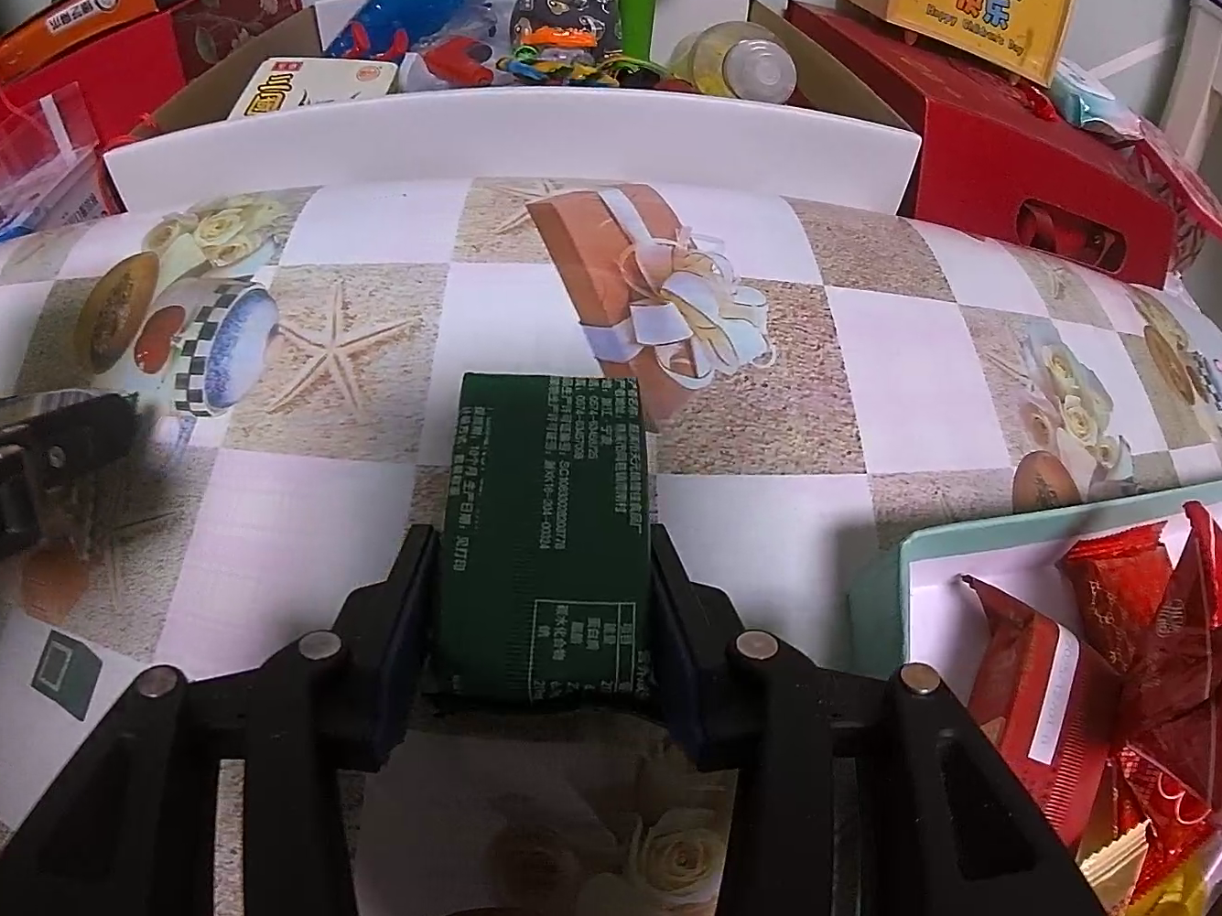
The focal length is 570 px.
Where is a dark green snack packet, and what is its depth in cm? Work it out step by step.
Location: (544, 557)
Endpoints: (444, 536), (648, 543)
Apparent size = √((648 - 444)² + (543 - 536)²) = 204 px
Actual size ≈ 3.9 cm
Depth = focal length × actual size / apparent size = 570 × 3.9 / 204 = 10.9 cm
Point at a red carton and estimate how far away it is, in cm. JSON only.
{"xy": [990, 186], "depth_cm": 23.8}
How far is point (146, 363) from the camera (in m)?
0.159
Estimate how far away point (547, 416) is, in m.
0.120
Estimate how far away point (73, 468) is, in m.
0.114
